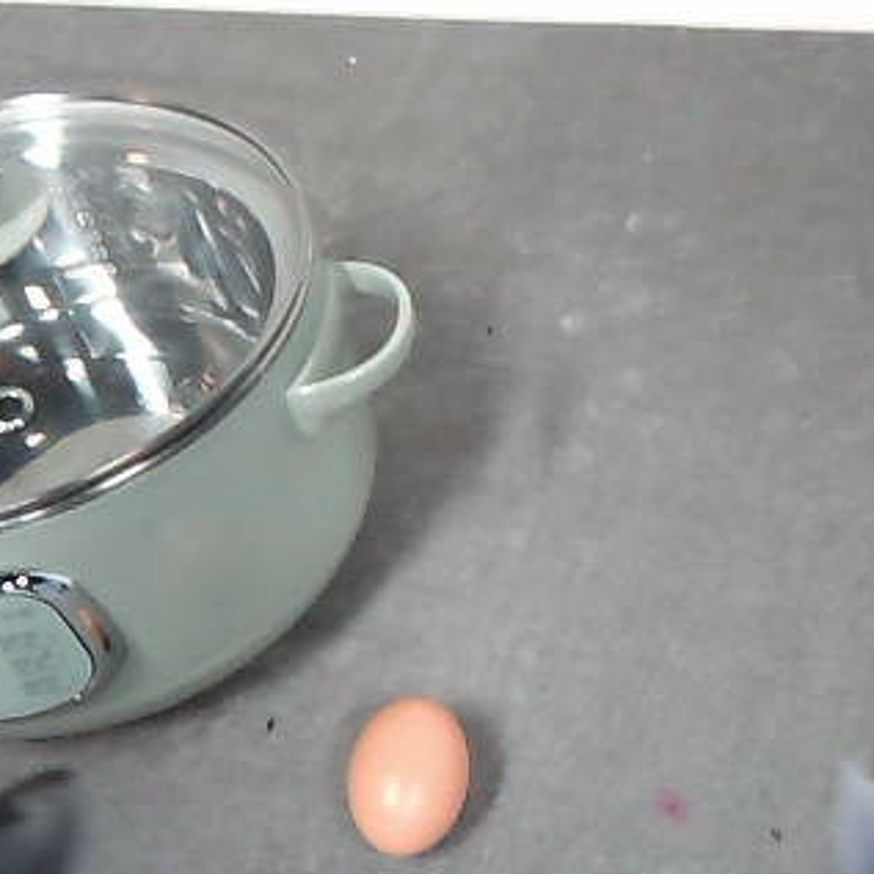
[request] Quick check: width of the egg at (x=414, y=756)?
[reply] 4.1 centimeters.
